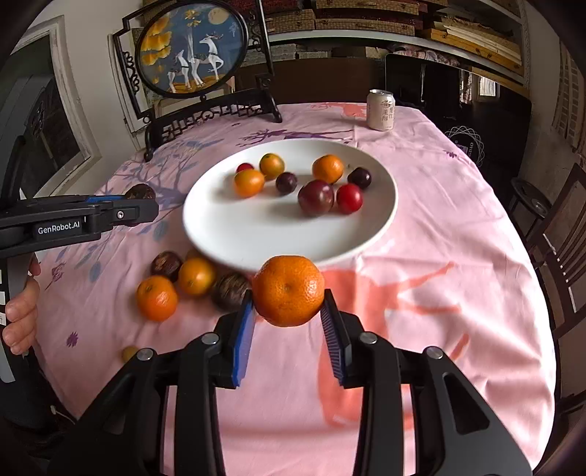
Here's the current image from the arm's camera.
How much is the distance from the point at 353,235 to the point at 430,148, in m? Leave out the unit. 0.288
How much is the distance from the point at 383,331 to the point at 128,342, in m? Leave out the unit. 0.241
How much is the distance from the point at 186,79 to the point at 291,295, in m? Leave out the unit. 0.617
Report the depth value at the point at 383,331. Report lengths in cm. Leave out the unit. 15.8
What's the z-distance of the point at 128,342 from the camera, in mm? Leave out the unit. 167
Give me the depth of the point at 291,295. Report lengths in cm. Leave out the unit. 10.1
